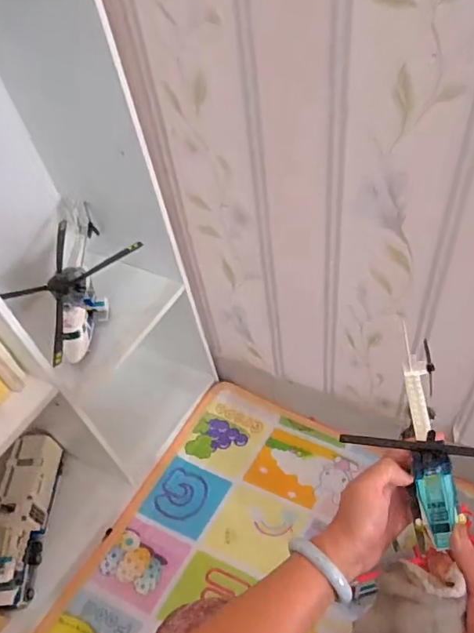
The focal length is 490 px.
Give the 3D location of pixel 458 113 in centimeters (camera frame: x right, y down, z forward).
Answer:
(23.2, -19.3, 56.0)

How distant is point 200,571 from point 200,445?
0.922ft

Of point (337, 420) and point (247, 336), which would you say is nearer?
point (247, 336)

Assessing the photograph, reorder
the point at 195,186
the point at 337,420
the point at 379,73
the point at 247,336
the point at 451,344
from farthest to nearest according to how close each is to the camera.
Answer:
1. the point at 337,420
2. the point at 247,336
3. the point at 195,186
4. the point at 451,344
5. the point at 379,73

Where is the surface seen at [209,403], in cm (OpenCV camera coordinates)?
(-5.9, 20.9, 110.3)

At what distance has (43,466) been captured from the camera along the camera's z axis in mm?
942

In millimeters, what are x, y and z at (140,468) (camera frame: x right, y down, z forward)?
(-200, 327, 1009)

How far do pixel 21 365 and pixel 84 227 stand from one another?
29.4 cm

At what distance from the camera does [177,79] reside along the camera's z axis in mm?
728

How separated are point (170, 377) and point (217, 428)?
149 mm

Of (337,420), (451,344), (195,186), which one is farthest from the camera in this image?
(337,420)

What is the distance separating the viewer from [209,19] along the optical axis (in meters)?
0.65

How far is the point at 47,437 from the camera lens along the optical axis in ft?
3.20

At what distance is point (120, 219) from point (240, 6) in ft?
1.41

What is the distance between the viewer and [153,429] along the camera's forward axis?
1.05m

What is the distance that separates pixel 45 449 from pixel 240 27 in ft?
2.43

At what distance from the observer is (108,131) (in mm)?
918

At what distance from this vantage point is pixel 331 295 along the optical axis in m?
0.82

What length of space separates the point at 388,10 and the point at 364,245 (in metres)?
0.25

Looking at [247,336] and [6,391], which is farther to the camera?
[247,336]

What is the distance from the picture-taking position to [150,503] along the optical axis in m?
0.97

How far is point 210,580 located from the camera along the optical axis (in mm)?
838
